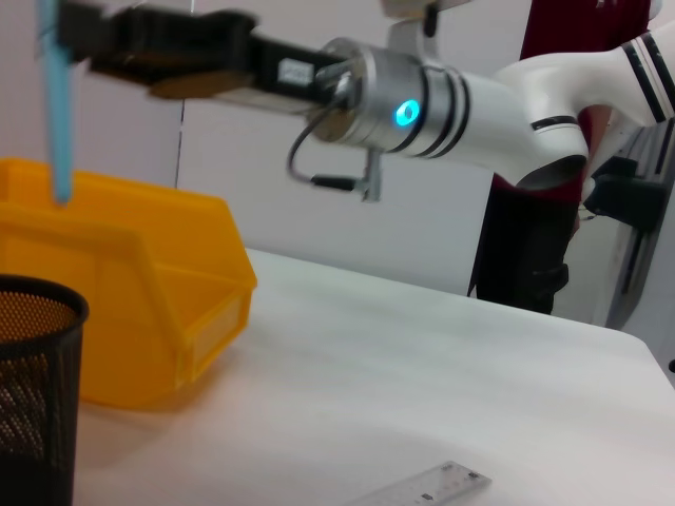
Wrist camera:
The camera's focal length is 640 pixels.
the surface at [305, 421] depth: 0.43 m
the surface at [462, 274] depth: 0.81 m
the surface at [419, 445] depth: 0.43 m
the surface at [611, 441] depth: 0.48 m
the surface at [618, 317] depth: 1.99 m
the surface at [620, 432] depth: 0.49 m
